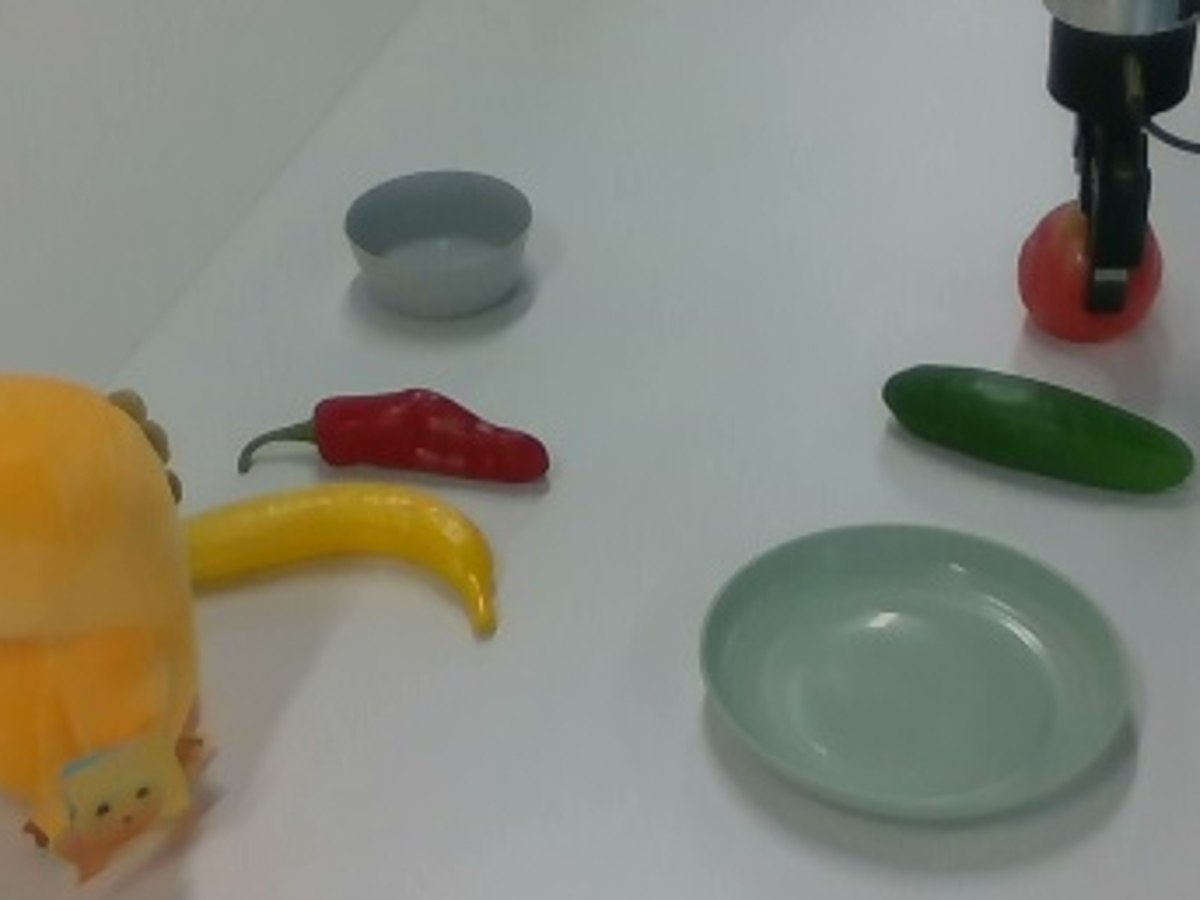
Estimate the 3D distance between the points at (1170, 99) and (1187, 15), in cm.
5.3
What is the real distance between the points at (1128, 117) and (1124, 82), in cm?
2.1
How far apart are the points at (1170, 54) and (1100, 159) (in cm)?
6.8
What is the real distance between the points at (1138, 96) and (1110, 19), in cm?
5.2
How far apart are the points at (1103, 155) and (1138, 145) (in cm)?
1.9
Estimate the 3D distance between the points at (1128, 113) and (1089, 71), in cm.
3.1
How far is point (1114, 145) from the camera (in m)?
1.154
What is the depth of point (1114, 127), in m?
1.147
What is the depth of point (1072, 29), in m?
1.143
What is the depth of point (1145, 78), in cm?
112.8
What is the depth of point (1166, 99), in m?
1.139
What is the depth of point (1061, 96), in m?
1.160
